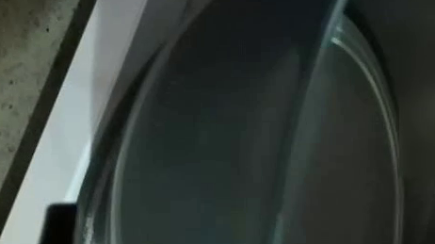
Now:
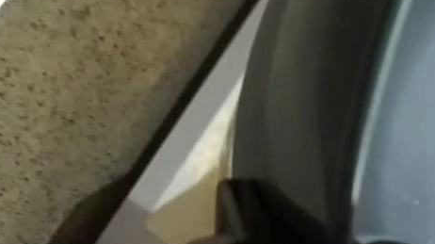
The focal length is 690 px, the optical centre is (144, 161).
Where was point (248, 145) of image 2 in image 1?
moved
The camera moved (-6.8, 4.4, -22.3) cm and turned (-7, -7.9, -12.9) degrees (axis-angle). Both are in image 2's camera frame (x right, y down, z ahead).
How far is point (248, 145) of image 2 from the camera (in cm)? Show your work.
Same point in image 1: it moved, so can't triangulate
Depth by eye ≈ 16.1 cm
